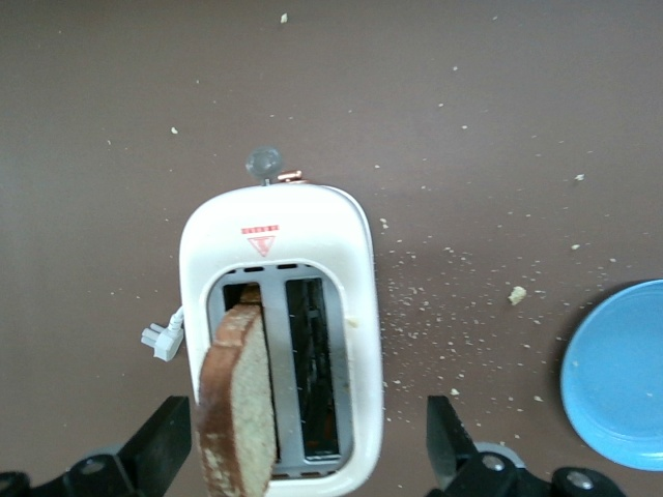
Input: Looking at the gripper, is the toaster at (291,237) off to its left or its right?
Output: Left.
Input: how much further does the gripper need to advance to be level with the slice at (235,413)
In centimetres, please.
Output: Approximately 3.7 cm.
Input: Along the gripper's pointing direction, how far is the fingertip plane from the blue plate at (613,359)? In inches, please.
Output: Approximately 9.4 in.
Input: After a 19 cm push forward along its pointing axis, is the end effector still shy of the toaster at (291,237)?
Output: Nope.
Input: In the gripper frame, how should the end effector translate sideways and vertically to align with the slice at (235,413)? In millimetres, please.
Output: Left by 40 mm, down by 23 mm.
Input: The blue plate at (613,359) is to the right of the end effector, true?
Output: Yep.
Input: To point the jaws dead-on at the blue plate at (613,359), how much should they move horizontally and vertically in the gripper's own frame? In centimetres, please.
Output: Right by 29.5 cm, down by 6.8 cm.
